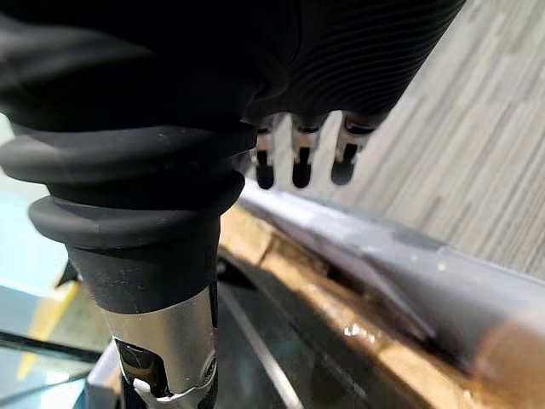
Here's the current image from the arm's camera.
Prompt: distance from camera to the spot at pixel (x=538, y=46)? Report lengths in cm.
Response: 63.7 cm

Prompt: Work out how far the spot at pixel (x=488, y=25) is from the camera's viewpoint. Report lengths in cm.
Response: 78.2 cm

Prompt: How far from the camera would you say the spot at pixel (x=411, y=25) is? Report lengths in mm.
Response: 60 mm

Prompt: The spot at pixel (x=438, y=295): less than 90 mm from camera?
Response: nope

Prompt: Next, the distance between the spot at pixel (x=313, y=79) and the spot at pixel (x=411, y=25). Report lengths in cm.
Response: 2.8 cm

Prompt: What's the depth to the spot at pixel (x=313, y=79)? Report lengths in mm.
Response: 80 mm

